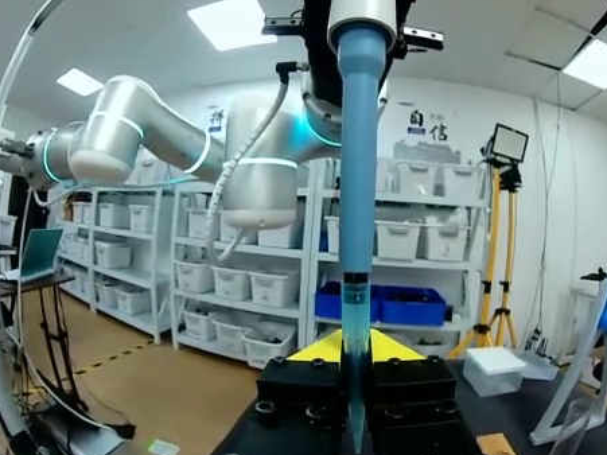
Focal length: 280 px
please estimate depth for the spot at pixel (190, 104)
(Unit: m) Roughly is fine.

2.9

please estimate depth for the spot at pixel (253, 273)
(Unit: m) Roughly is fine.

2.0

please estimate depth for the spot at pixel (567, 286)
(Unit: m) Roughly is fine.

1.8

